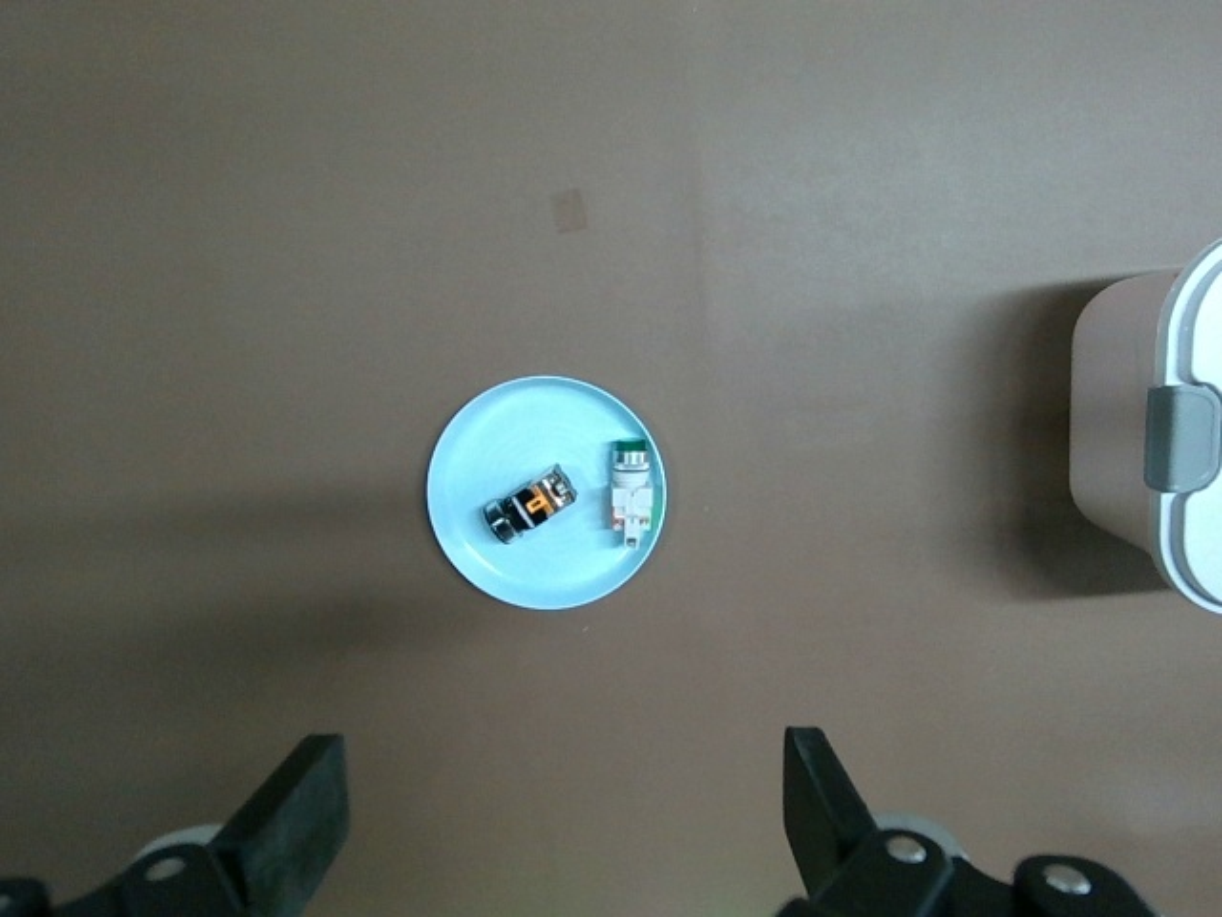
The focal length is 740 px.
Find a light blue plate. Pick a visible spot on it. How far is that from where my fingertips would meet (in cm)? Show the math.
Where the fingertips would meet: pixel (571, 746), depth ≈ 16.4 cm
Light blue plate: pixel (527, 425), depth ≈ 57.7 cm
Forward = object depth − fingertip depth = 57.7 − 16.4 = 41.3 cm
Right of the fingertips ≈ -5.9 cm
Down from the fingertips ≈ -9.4 cm
Distance = √(forward² + right² + down²) = √(41.3² + (-5.9)² + (-9.4)²) = 42.8 cm
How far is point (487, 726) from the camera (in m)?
0.622
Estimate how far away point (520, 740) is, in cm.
62.5
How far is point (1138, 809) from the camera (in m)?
0.645
